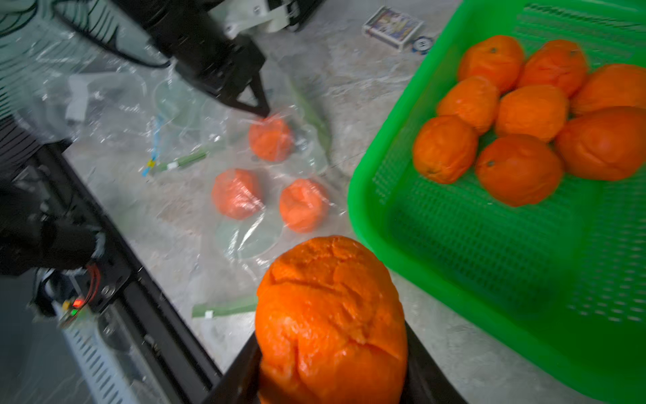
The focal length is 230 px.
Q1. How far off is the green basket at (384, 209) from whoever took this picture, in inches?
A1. 11.9

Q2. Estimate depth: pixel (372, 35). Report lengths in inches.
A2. 16.9

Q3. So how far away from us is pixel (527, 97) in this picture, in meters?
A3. 0.263

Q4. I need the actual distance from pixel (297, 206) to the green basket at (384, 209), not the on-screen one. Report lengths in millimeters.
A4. 115

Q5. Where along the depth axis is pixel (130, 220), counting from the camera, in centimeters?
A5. 36.9

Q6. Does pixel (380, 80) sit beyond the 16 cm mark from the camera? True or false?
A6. True.

